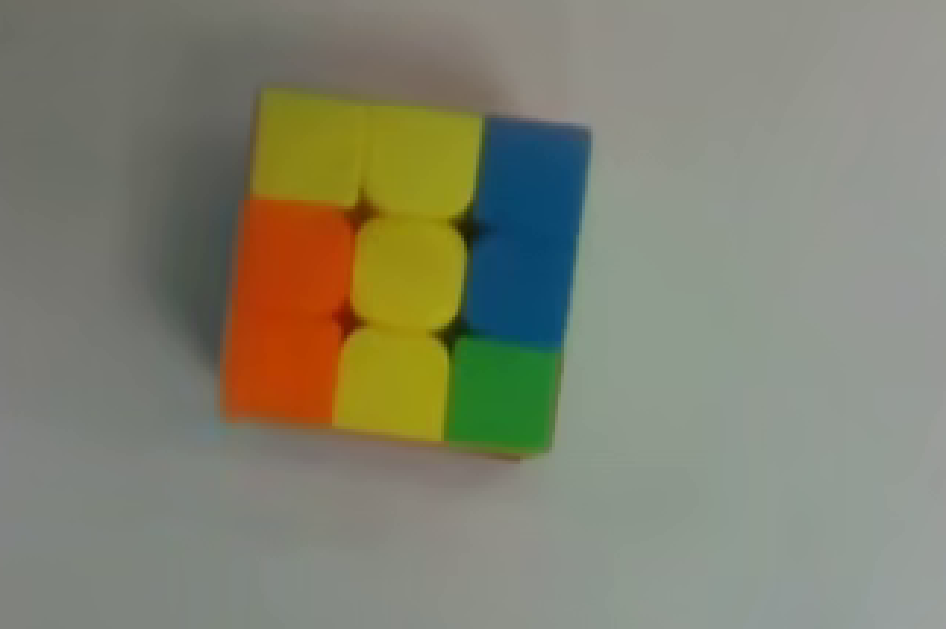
Operator: Confirm or deny: the cube near (406, 268) is wider than 70 millimetres.
Robot: No
Operator: Compute the depth of the cube near (406, 268) in camera coordinates. Say it as you would aloud.
Robot: Three hundred millimetres
